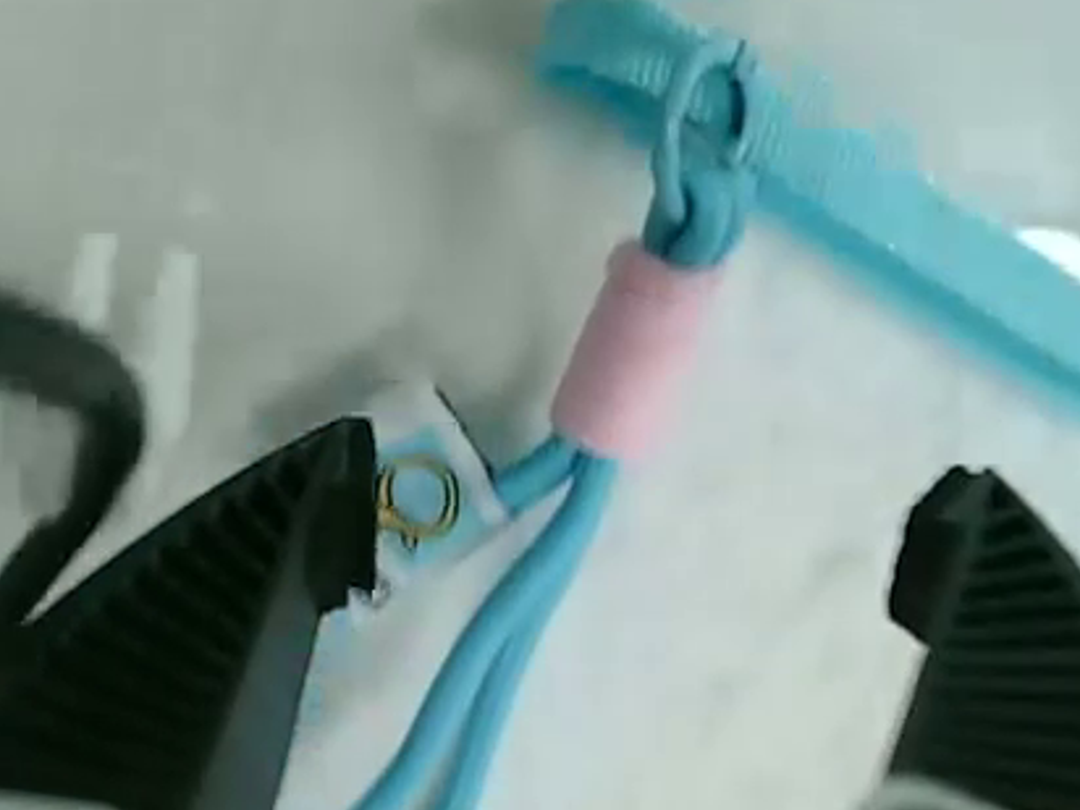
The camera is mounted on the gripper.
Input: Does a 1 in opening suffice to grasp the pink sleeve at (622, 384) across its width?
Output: yes
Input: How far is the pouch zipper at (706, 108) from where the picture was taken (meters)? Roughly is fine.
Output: 0.16 m from the camera.
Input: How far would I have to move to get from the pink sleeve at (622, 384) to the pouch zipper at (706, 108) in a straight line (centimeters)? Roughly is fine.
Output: The distance is about 4 cm.
